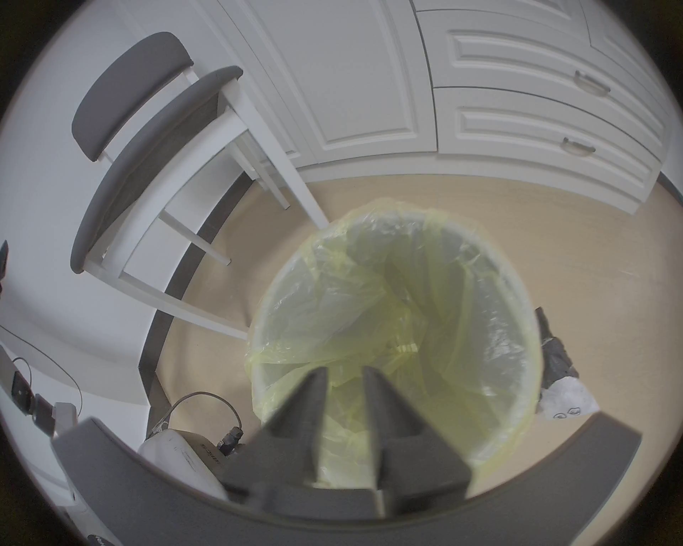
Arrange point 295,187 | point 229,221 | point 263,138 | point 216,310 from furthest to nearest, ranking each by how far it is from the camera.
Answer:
point 229,221 > point 216,310 > point 295,187 > point 263,138

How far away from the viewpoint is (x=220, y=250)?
2.500ft

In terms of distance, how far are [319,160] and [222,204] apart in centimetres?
62.4

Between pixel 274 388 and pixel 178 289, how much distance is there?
3.108 ft

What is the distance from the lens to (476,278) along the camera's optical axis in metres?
0.126

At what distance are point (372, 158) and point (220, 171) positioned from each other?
0.805 meters

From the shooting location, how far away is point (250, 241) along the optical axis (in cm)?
68.4

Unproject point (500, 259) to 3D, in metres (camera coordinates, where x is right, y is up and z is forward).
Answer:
(0.120, 0.010, 0.112)

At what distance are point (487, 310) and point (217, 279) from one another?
0.813 metres

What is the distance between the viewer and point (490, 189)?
403 mm

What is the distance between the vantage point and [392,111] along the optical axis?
1.205 feet

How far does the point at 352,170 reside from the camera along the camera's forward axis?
1.984 ft

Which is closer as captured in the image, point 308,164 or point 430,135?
point 430,135

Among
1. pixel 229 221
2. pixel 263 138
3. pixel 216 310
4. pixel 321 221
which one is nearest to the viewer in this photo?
pixel 263 138

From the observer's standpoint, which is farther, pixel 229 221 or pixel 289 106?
pixel 229 221

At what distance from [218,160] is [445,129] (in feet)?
3.356

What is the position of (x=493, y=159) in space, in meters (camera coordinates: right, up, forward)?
(0.421, 0.313, 0.367)

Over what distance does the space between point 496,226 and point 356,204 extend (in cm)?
39.8

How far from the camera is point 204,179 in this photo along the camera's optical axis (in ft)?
2.403

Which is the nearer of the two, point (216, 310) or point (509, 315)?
point (509, 315)

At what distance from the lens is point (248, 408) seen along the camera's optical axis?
1.196ft

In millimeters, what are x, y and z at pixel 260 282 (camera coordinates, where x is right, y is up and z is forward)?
(-252, -30, 545)

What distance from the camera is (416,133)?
40.1 centimetres
